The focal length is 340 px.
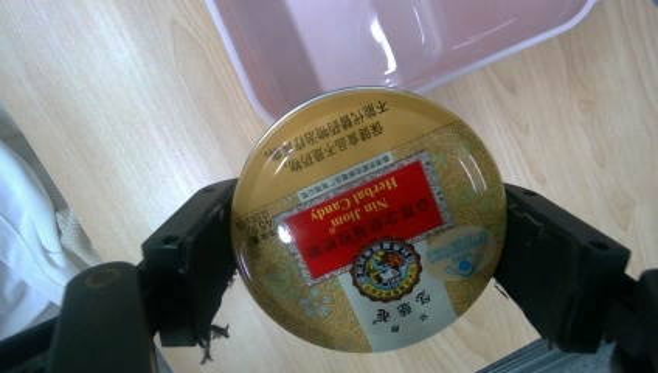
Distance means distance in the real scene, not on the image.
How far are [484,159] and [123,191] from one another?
9.86 inches

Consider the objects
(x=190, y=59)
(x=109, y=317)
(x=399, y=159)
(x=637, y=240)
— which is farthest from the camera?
(x=637, y=240)

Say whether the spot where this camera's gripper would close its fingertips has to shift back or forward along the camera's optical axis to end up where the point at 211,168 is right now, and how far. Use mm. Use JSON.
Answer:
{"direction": "forward", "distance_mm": 140}

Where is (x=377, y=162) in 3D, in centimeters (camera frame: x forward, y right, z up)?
(7.9, 1.2, 0.6)

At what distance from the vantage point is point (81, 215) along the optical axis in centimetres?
24.4

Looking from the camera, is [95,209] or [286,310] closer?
[286,310]

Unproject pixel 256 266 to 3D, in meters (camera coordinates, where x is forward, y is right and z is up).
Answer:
(0.084, -0.018, -0.020)

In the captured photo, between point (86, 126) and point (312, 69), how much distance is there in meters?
0.166

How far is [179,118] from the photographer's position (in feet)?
0.798

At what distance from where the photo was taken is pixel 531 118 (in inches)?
11.13

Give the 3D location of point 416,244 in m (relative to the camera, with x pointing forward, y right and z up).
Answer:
(0.083, 0.022, -0.014)

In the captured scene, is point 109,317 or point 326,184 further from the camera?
point 326,184

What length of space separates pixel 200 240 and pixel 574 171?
334 millimetres

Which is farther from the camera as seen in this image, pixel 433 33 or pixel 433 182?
pixel 433 33

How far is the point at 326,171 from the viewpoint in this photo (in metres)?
0.079

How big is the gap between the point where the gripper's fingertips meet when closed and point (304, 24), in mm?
182

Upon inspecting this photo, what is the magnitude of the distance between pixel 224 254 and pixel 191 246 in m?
0.019

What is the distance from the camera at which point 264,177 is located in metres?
0.080

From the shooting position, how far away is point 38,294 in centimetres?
29.8

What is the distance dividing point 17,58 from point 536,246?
0.309 m

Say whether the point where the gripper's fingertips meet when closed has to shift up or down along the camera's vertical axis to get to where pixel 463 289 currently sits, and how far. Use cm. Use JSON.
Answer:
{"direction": "down", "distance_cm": 1.8}

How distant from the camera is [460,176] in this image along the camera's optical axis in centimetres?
8.1

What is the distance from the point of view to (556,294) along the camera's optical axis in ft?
0.234

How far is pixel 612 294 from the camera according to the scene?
6.5cm

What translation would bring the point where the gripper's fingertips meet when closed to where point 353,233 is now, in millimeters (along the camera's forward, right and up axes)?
(-31, -3, -3)

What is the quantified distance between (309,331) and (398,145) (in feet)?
0.172

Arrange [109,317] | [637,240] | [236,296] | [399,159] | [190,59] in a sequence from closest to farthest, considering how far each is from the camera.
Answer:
[109,317] < [399,159] < [190,59] < [236,296] < [637,240]
